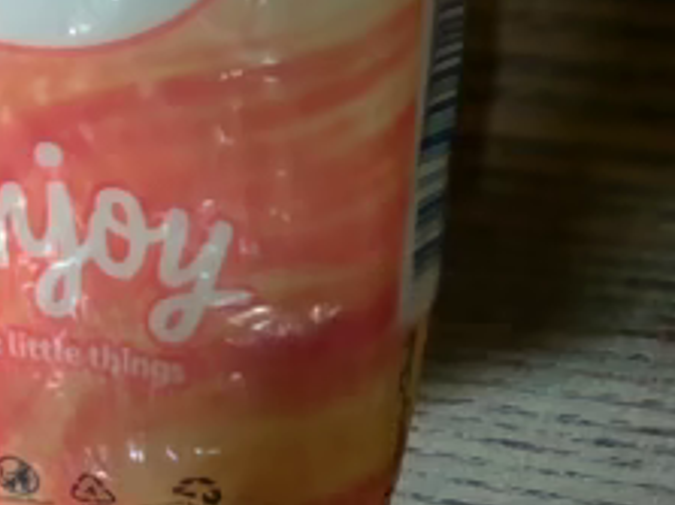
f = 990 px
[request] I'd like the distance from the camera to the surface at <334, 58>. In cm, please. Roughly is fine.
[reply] 7 cm.
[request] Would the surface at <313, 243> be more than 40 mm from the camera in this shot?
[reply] Yes.
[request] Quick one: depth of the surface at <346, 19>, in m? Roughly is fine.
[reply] 0.07 m.
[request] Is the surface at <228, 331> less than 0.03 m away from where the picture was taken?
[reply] No.
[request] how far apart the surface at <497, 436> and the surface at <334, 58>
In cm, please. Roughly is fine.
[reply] 6 cm.
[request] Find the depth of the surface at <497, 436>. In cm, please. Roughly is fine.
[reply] 11 cm.
